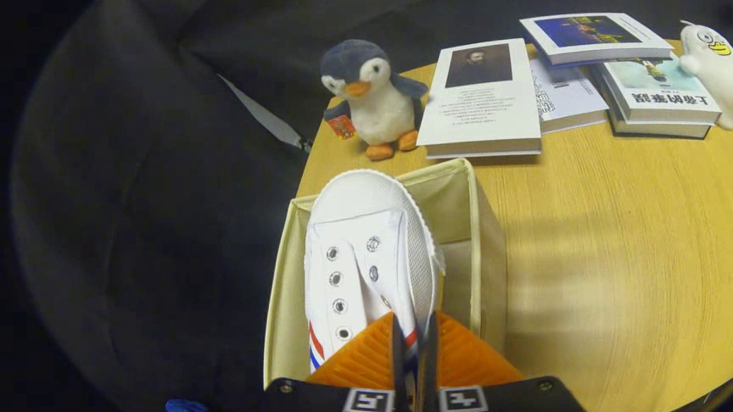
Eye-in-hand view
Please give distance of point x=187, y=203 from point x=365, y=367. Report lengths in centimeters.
77.8 centimeters
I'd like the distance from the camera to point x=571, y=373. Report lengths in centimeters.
19.0 centimeters
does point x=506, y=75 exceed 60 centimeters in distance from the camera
No
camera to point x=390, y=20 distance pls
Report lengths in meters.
0.538 meters
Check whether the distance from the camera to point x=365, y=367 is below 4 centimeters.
No
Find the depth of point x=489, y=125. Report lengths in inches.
12.3 inches
